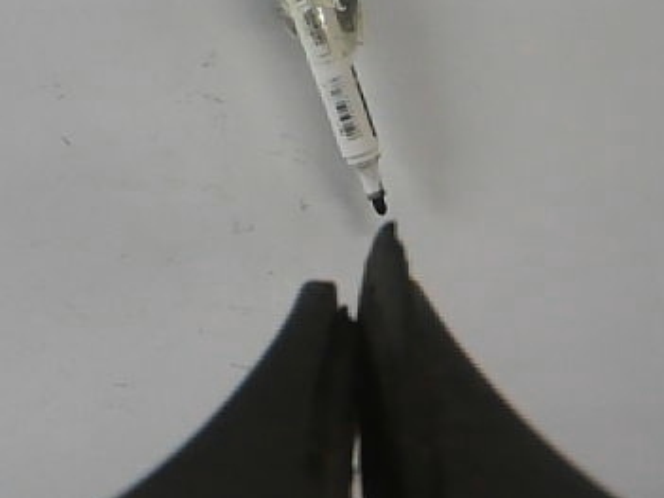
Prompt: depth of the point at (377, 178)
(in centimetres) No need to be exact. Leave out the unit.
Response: 34

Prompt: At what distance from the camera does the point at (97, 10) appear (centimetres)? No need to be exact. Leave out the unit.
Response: 34

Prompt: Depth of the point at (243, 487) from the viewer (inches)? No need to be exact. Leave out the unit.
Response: 3

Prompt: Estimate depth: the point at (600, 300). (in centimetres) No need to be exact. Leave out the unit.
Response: 37

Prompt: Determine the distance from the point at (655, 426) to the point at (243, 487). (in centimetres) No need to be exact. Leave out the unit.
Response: 35

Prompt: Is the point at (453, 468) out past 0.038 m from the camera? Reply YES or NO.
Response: YES.

